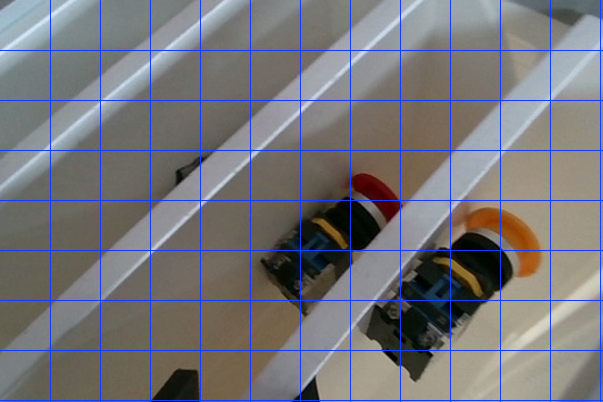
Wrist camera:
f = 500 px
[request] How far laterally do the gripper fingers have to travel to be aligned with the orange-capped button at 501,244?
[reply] Measured left/right from the fingertips, the orange-capped button at 501,244 sits 110 mm to the right.
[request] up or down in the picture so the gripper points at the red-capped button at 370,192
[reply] From the wrist cam's viewpoint, getting the tool on the red-capped button at 370,192 means going up.
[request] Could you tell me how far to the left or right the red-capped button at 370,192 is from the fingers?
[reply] Measured left/right from the fingertips, the red-capped button at 370,192 sits 62 mm to the right.
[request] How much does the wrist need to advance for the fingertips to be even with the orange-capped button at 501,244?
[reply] The along-axis distance from the fingertips to the orange-capped button at 501,244 works out to 54 mm.
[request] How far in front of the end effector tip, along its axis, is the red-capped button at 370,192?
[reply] The axial distance from the jaws to the red-capped button at 370,192 is 103 mm.
